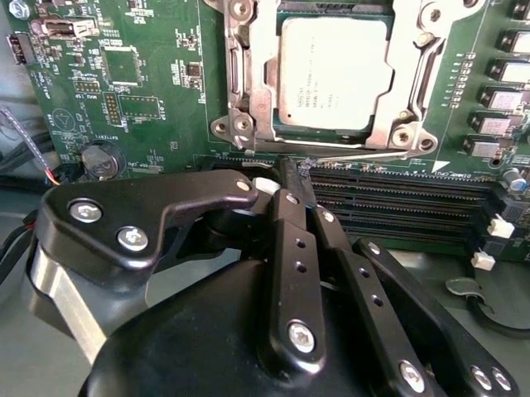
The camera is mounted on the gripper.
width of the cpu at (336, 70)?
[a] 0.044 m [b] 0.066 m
a
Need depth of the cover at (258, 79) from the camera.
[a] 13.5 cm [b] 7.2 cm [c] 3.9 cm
a
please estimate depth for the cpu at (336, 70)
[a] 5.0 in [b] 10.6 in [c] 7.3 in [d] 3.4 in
a
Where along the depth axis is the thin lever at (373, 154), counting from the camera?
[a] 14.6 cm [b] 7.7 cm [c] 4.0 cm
a
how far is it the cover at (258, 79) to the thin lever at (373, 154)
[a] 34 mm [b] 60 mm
b
